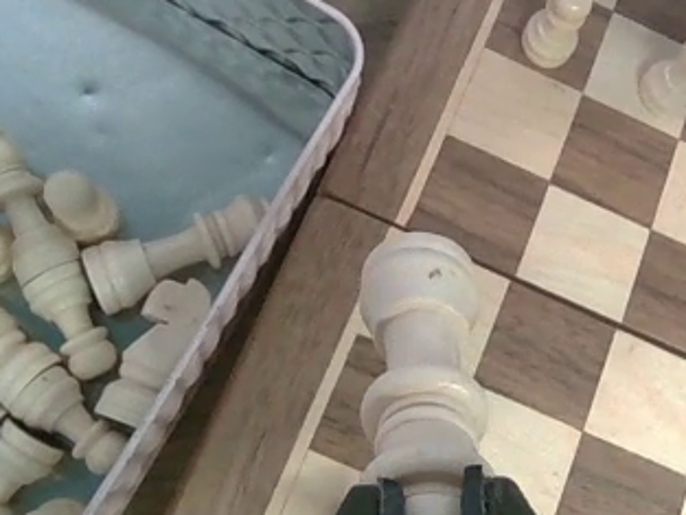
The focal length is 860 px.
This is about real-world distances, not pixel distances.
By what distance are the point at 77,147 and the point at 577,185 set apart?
13.7 centimetres

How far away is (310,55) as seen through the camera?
0.235 metres

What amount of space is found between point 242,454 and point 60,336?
0.059m

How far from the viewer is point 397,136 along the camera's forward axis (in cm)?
22.7

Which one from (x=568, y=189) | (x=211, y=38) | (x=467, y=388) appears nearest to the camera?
(x=467, y=388)

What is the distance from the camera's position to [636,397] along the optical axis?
0.215 m

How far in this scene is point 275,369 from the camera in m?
0.209

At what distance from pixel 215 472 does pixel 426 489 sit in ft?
0.388

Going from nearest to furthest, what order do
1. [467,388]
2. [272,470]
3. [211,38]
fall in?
1. [467,388]
2. [272,470]
3. [211,38]

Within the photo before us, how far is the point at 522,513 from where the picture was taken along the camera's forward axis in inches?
3.15

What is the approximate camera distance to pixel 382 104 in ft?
0.750

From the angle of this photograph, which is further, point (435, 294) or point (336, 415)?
point (336, 415)

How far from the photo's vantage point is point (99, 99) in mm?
245

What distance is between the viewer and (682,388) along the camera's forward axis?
21.7cm

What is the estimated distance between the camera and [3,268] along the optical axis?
22.1 centimetres

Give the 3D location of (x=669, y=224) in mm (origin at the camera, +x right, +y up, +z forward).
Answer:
(90, 9, 228)

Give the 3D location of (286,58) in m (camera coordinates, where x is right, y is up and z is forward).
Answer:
(-0.016, 0.057, 0.245)

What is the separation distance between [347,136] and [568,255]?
6.6cm

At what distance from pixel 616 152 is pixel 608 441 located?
0.079 metres

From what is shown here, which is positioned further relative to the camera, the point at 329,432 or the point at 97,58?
the point at 97,58

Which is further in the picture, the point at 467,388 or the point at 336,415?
the point at 336,415

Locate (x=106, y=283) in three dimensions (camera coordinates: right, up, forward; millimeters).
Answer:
(-57, -6, 214)

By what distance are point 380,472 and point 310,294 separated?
121mm
